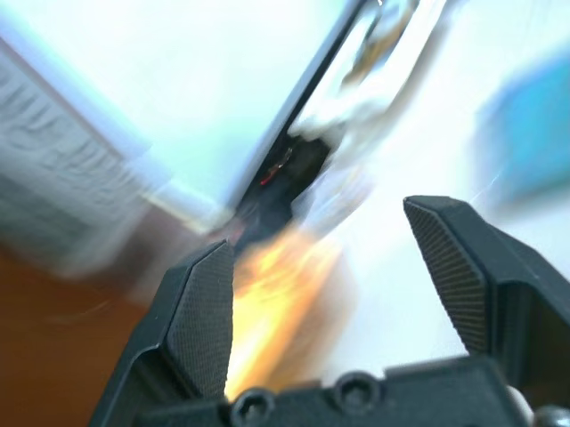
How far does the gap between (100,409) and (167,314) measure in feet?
0.064

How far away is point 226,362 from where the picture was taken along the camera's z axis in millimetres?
91

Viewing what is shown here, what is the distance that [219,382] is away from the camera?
85mm

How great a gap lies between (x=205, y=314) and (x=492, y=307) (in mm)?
61

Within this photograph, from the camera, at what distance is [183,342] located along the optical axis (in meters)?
0.070

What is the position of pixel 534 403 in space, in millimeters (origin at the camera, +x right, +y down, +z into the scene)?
(49, 37, 67)

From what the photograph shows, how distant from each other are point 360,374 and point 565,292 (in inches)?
1.60

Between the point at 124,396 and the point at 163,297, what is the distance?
2.1 cm

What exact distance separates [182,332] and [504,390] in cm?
5.6

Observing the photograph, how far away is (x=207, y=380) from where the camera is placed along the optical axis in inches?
3.05

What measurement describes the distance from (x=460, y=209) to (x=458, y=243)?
0.043ft

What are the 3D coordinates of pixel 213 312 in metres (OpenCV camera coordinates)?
(-0.018, 0.024, 0.088)

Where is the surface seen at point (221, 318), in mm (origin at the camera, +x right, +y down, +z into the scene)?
(-17, 27, 92)

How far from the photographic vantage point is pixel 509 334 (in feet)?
0.219

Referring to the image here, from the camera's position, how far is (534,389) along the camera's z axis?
0.067 meters

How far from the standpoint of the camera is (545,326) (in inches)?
2.40

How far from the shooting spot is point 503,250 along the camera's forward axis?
0.229 feet

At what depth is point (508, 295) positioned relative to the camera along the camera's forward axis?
0.063 metres
